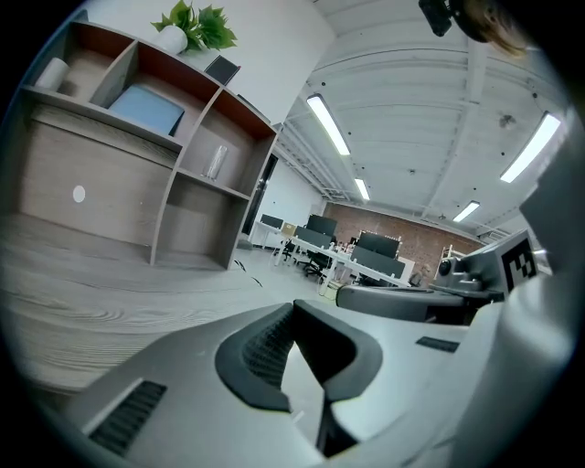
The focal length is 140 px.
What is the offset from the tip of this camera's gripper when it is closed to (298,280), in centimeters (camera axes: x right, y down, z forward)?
(15.7, 91.7, 251.8)

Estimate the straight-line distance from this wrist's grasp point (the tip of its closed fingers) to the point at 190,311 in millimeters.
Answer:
258

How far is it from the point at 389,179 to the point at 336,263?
8.282 ft

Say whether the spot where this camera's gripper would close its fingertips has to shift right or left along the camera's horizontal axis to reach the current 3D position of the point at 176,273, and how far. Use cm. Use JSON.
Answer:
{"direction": "left", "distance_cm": 31.9}

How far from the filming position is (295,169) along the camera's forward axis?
405.9 cm

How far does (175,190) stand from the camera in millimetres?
375

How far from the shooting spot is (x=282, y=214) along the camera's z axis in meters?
4.20

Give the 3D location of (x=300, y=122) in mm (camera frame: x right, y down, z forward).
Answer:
(194, -2060, 2222)

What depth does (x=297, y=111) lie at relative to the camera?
1.84 metres

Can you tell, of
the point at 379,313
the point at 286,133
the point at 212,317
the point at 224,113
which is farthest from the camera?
the point at 286,133

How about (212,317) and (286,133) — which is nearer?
(212,317)

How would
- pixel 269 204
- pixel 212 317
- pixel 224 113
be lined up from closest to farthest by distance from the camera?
pixel 212 317, pixel 224 113, pixel 269 204

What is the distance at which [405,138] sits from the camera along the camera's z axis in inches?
61.27

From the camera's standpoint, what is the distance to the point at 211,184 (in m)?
0.35

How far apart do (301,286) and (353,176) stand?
9.656ft

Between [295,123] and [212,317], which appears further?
[295,123]

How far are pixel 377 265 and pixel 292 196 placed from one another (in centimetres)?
323.0

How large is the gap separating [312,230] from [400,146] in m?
2.23

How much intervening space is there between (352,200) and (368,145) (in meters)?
2.83

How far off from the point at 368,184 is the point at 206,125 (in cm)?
417.4

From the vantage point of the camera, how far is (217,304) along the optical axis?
0.28 m

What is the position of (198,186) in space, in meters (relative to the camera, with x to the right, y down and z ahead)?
(-0.328, -0.159, 0.431)

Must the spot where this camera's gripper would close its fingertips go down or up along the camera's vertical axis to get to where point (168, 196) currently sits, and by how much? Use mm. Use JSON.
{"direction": "up", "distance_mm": 167}

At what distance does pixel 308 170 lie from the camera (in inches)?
159.74

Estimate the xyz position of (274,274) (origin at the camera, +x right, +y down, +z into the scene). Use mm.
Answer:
(-288, 816, 2500)

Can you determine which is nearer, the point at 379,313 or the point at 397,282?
the point at 379,313

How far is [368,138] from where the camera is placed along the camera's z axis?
1.97 metres
